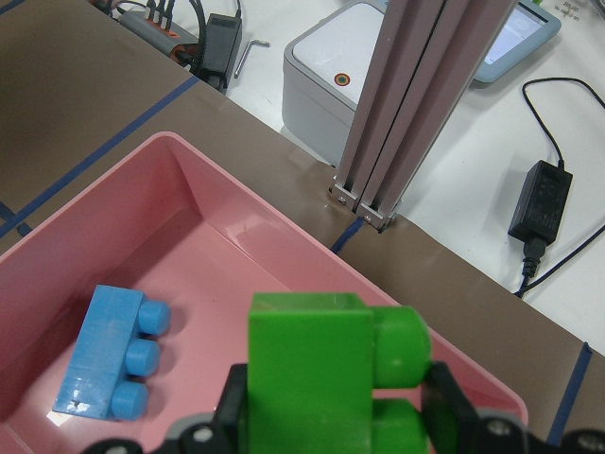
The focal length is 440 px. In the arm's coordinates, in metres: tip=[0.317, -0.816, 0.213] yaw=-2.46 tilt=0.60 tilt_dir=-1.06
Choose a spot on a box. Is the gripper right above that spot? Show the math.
Box: pixel (166, 226)
Spot straight below the gripper: (337, 388)
Gap right in the picture ≈ -0.117 m
Gap up in the picture ≈ 0.170 m
Picture right, in the arm's axes = (cos(yaw), sin(yaw)) = (cos(-2.46), sin(-2.46)) = (-0.777, -0.630)
Picture up, in the arm's axes = (-sin(yaw), cos(yaw)) = (0.630, -0.777)
Move = gap right · picture right + gap up · picture up = -0.117 · (-0.777, -0.630) + 0.170 · (0.630, -0.777) = (0.198, -0.058) m
Goal = tip + move = (0.317, -0.816) + (0.198, -0.058) = (0.515, -0.874) m
Distance to move = √(0.198² + (-0.058)²) = 0.206 m
Lined up (within 0.02 m)? 0.206 ≥ 0.02, so no
